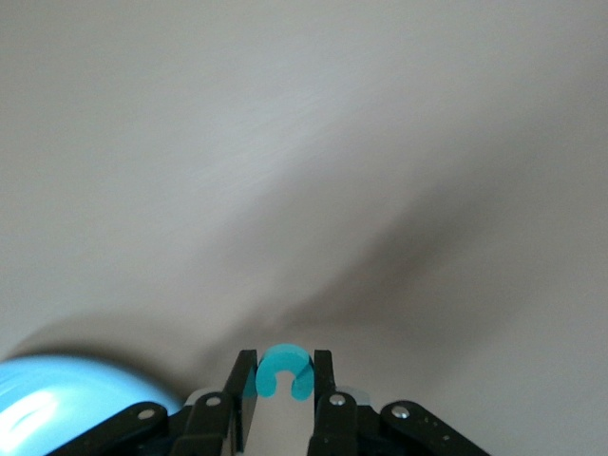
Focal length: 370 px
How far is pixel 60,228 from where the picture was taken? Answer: 21.4 cm.
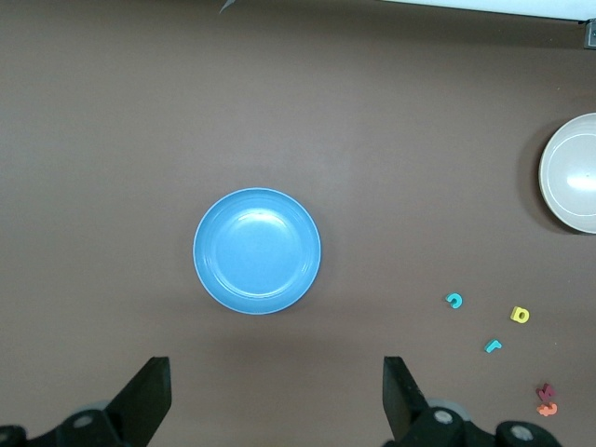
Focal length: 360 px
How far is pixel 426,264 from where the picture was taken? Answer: 59.7 cm.
